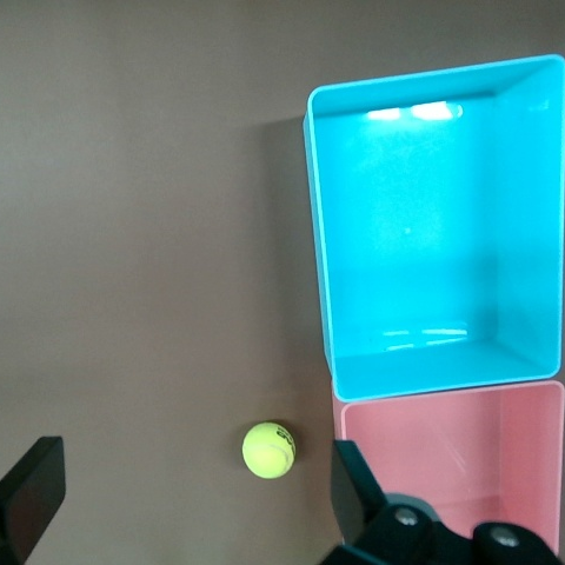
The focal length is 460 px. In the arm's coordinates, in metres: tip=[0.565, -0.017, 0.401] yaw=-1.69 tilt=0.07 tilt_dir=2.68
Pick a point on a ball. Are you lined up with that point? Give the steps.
Ball: pixel (267, 451)
Going straight down, the gripper lands at: (227, 276)
Gap right in the image ≈ 0.047 m
Gap up in the image ≈ -0.200 m
Image right, in the arm's axes = (cos(yaw), sin(yaw)) = (cos(-1.69), sin(-1.69)) = (-0.119, -0.993)
Image up, in the arm's axes = (-sin(yaw), cos(yaw)) = (0.993, -0.119)
Move = gap right * image right + gap up * image up = 0.047 * (-0.119, -0.993) + (-0.200) * (0.993, -0.119) = (-0.204, -0.023) m
New position = tip + move = (0.565, -0.017) + (-0.204, -0.023) = (0.361, -0.040) m
Length of the move = sqrt((-0.204)^2 + (-0.023)^2) = 0.205 m
Lined up (within 0.02 m)? 0.205 >= 0.02, so no
